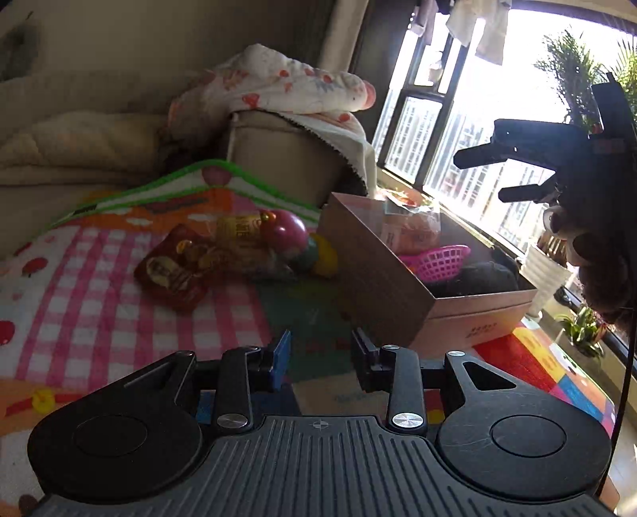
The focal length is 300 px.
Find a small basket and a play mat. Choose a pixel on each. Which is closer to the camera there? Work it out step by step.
Small basket: pixel (438, 261), depth ~ 30.6 cm
Play mat: pixel (119, 302), depth ~ 18.9 cm
Comparison: 18.9 < 30.6
Closer to the camera: play mat
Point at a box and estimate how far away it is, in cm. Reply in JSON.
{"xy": [398, 294], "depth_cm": 21.4}
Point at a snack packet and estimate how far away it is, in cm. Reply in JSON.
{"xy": [174, 266], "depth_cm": 22.4}
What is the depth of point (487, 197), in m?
2.117
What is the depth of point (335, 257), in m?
0.293
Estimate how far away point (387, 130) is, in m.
3.047
